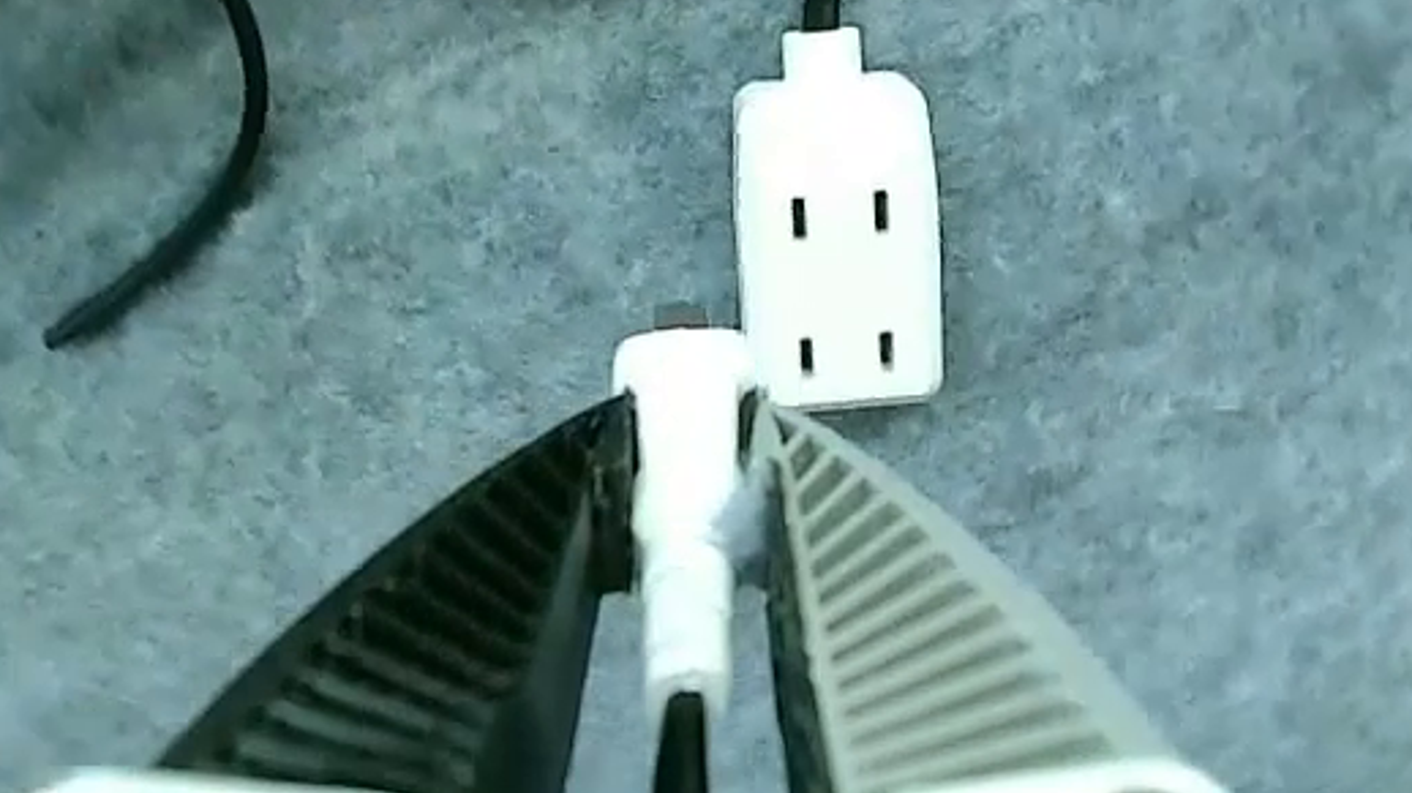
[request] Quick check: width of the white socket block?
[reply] about 3.0 cm
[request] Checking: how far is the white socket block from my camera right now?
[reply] about 18.4 cm
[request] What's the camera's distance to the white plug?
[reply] about 12.6 cm
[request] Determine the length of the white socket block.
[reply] about 5.7 cm
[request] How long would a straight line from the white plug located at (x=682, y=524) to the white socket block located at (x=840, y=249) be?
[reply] about 6.8 cm
